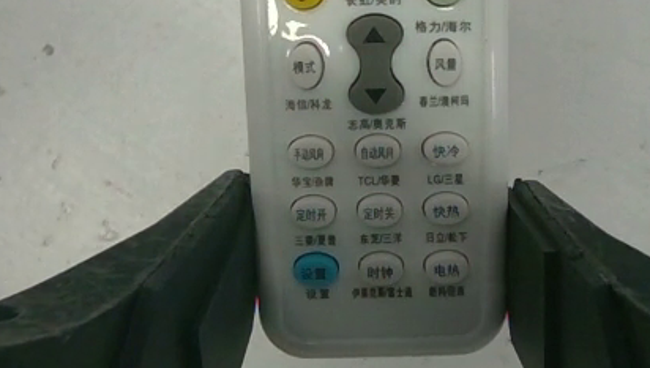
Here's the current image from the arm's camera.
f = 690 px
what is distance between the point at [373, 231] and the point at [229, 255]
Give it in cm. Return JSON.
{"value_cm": 2.7}
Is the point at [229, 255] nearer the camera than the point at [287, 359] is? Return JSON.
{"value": true}
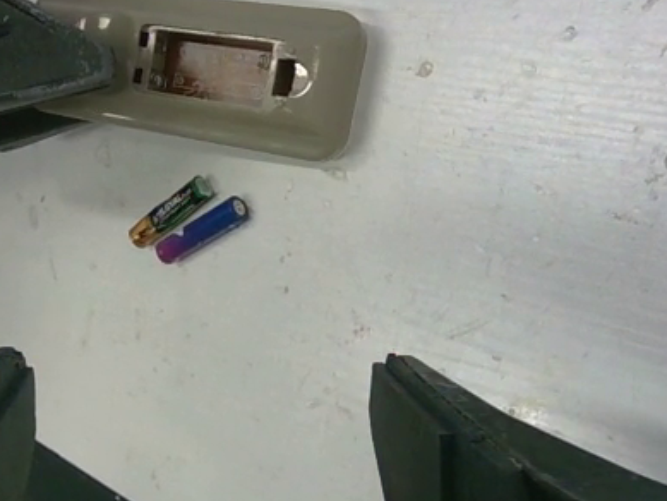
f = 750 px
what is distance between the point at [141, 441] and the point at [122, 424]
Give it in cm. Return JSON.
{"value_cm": 1.3}
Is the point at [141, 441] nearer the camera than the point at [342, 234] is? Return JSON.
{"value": false}
